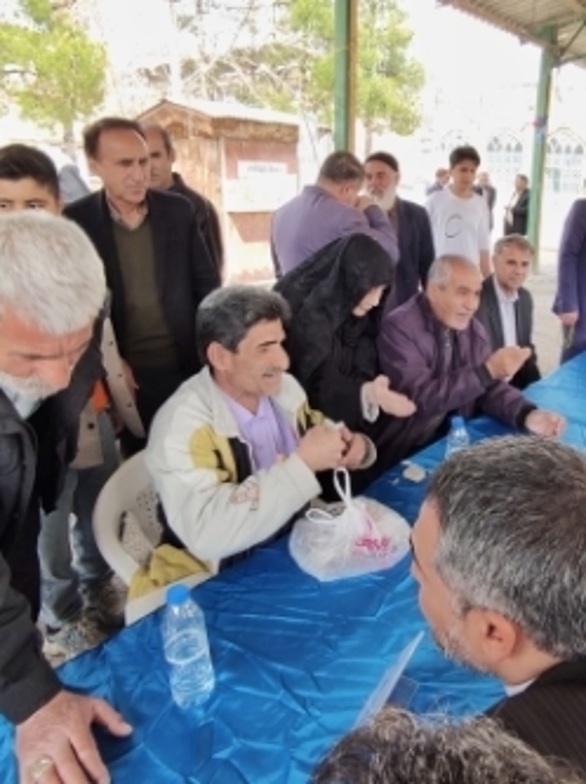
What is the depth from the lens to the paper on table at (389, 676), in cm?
120.8
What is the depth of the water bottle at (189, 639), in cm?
121.9
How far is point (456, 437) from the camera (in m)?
2.248
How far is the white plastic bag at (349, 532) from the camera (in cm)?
158.2
